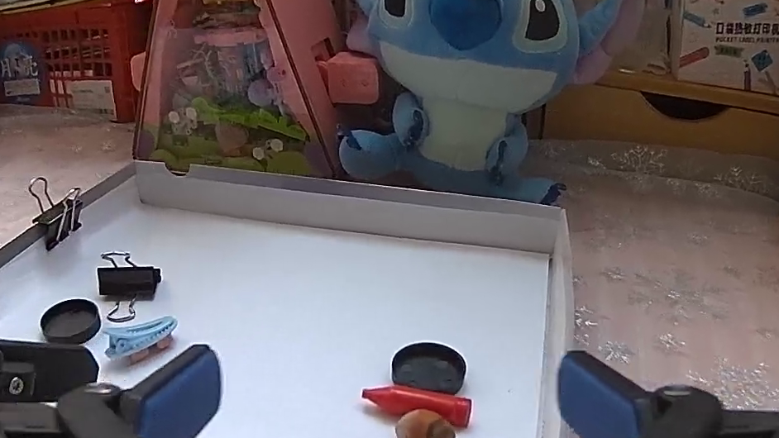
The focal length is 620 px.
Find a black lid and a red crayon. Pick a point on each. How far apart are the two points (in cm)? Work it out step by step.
Black lid: pixel (73, 320), depth ≈ 29.3 cm
Red crayon: pixel (390, 397), depth ≈ 25.1 cm
Offset across the image ≈ 17.0 cm
Depth offset = 29.3 − 25.1 = 4.2 cm
Straight-line distance = √(offset across the image² + depth offset²) = √(17.0² + 4.2²) = 17.5 cm
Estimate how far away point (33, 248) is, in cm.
32.9
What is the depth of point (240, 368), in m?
0.277
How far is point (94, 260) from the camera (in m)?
0.356
